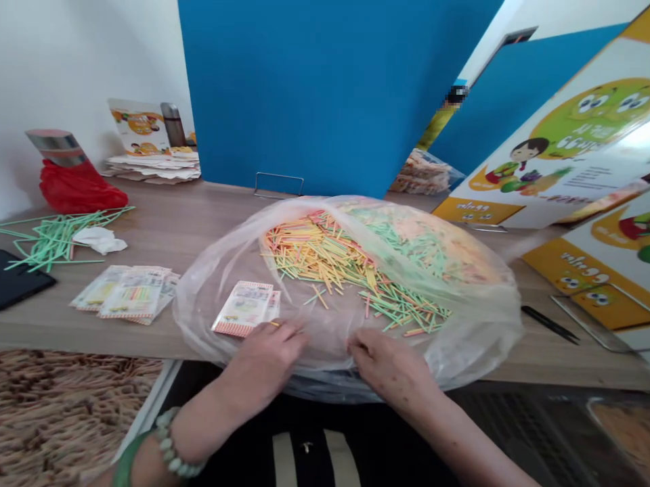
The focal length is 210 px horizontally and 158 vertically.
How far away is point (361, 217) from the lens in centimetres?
52.0

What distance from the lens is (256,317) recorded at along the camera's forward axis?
321mm

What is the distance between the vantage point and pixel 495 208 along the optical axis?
778 mm

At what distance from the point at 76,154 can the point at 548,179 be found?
114.5cm

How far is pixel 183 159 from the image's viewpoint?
2.201 ft

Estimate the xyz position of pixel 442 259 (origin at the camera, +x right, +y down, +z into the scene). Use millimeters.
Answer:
(261, 49, 528)

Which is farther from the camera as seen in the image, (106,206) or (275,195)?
(275,195)

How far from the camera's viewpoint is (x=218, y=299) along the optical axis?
33.9 cm

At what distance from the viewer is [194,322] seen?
0.967ft

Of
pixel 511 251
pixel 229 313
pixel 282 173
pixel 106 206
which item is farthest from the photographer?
pixel 511 251

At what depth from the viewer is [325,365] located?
0.303 m

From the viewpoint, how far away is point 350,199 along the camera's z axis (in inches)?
24.56

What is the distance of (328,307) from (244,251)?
0.223m

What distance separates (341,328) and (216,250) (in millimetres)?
290

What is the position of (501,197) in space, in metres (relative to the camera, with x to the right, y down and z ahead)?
(0.524, -0.188, 0.728)

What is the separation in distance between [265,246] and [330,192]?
0.366 metres

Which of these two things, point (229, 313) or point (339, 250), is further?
point (339, 250)

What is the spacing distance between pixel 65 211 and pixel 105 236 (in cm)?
17.0

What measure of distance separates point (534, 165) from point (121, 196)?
3.438 feet

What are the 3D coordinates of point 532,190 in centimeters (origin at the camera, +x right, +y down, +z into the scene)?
(59.7, -20.6, 71.7)

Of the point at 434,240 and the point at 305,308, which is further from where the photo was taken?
the point at 434,240

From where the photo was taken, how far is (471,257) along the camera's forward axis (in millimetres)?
583

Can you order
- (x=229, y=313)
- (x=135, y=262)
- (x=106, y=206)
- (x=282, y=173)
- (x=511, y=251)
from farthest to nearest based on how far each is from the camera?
(x=511, y=251) → (x=282, y=173) → (x=106, y=206) → (x=135, y=262) → (x=229, y=313)
